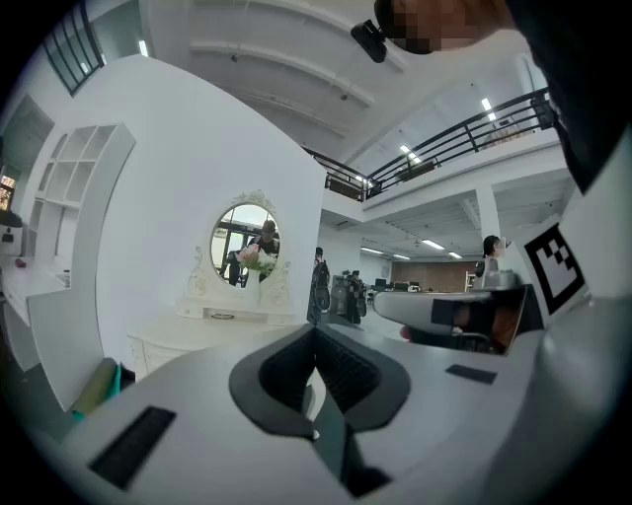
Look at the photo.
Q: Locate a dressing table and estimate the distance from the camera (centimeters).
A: 212,330, 61 centimetres
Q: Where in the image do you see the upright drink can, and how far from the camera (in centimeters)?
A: not in view
